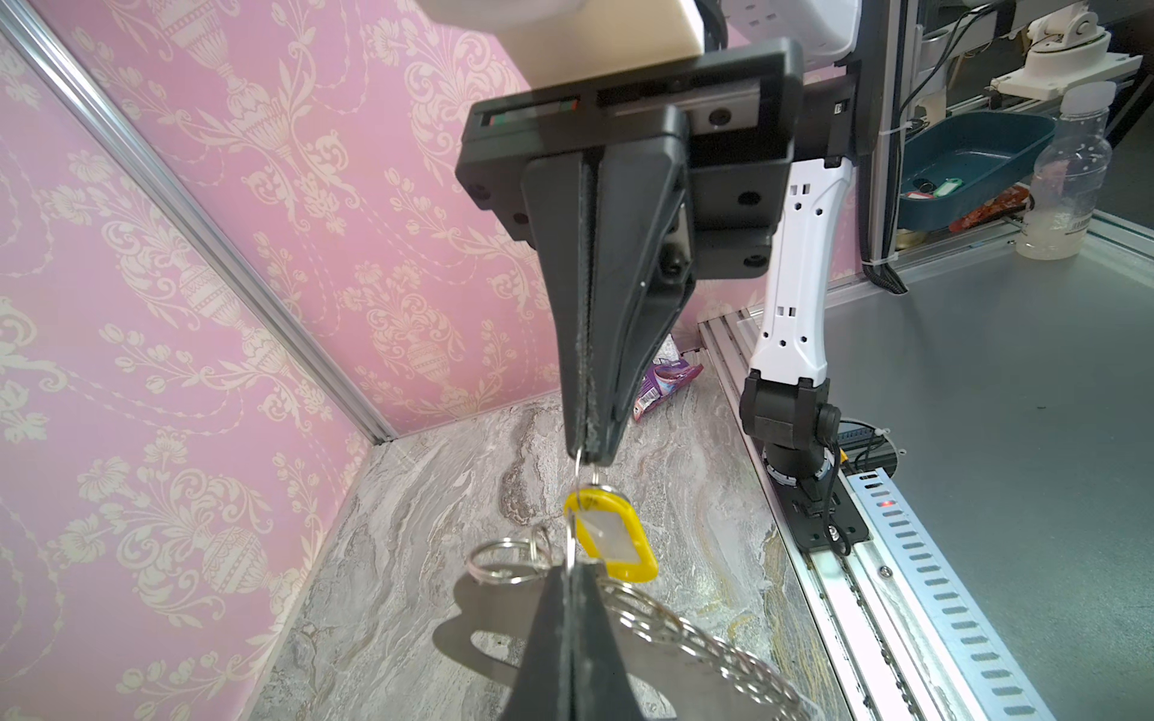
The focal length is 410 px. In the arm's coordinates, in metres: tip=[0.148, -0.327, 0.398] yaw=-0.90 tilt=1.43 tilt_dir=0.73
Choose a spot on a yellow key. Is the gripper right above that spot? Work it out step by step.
Yellow key: at (610, 534)
Where the gripper would land: below the picture
Offset right in the picture ≈ 0.008 m
Offset up in the picture ≈ 0.021 m
Picture right, in the arm's axes = (cos(yaw), sin(yaw)) = (cos(-0.90), sin(-0.90)) = (0.622, -0.783)
Picture up, in the arm's axes = (-sin(yaw), cos(yaw)) = (0.783, 0.622)
Move = offset right × picture right + offset up × picture up = 0.008 × (0.622, -0.783) + 0.021 × (0.783, 0.622) = (0.021, 0.007) m
New position = tip + move = (0.148, -0.327) + (0.021, 0.007) = (0.169, -0.320) m
Length of the move = √(0.021² + 0.007²) = 0.022 m
Lined up (within 0.02 m)? 0.022 ≥ 0.02, so no
